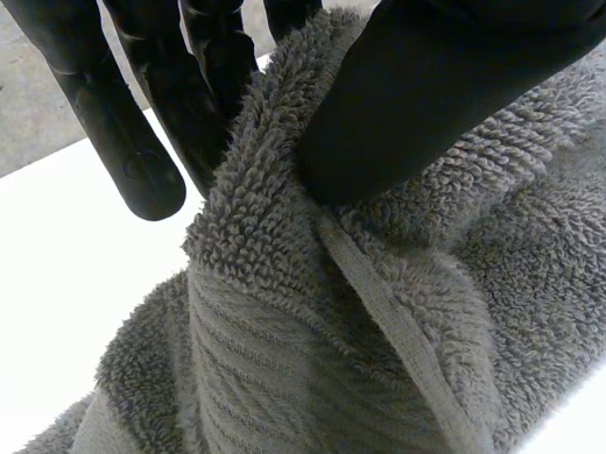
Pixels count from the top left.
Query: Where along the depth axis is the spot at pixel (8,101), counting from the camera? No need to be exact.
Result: 56 centimetres
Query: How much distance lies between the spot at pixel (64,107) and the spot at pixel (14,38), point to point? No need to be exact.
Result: 10 centimetres
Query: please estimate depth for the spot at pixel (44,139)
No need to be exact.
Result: 59 centimetres
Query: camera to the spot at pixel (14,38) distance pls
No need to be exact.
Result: 54 centimetres
